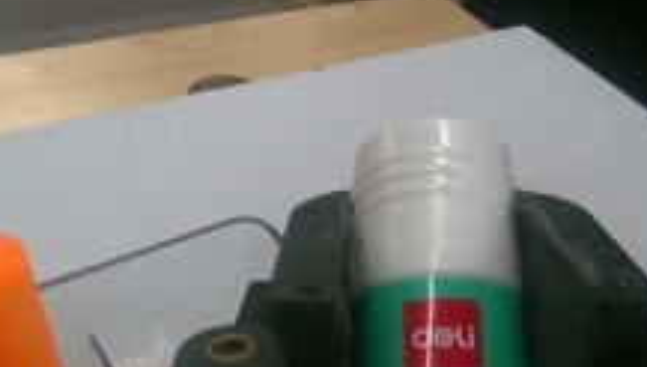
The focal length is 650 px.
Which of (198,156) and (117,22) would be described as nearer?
(198,156)

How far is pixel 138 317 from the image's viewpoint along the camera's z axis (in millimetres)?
152

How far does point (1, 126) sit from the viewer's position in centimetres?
35.6

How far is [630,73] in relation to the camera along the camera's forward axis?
3.558ft

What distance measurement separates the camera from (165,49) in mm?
438

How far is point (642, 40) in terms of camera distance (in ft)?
3.448

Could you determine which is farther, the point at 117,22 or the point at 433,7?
the point at 117,22

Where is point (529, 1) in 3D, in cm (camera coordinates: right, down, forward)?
(39.8, -35.0, 125.6)

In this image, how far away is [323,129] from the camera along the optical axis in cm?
36.4

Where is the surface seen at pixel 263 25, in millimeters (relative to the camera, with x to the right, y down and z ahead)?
(-42, -113, 483)

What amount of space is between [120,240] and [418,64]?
0.239m

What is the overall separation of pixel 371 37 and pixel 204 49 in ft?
0.413

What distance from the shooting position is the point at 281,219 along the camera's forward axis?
306mm

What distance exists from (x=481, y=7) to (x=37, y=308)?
1370 mm

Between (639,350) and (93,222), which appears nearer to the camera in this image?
(639,350)

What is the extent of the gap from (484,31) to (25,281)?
0.474 m

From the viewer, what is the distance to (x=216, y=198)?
1.018 feet
